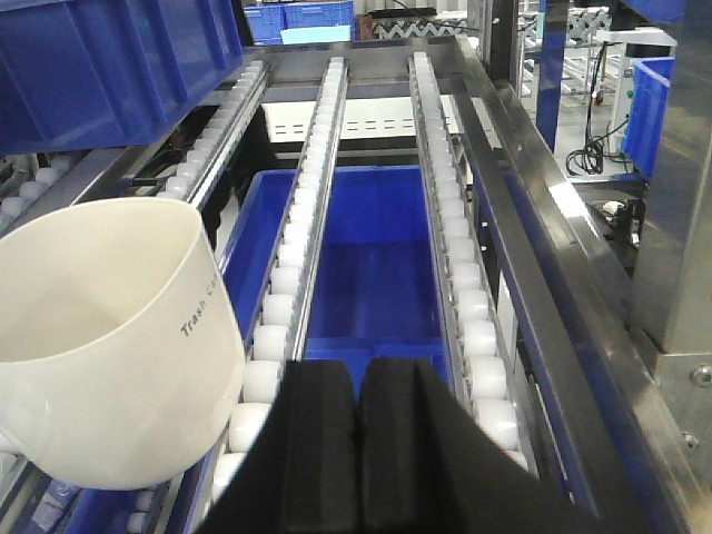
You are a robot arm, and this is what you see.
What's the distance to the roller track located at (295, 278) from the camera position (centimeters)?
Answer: 44 cm
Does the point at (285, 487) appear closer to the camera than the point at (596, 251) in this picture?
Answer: Yep
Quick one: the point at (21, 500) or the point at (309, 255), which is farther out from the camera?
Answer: The point at (309, 255)
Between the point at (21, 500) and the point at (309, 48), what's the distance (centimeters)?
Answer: 86 cm
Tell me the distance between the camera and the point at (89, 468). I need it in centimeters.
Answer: 27 cm
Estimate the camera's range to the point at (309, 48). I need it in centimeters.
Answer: 101 cm
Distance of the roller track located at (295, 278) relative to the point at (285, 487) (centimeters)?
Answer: 37 cm
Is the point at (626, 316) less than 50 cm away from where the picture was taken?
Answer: Yep
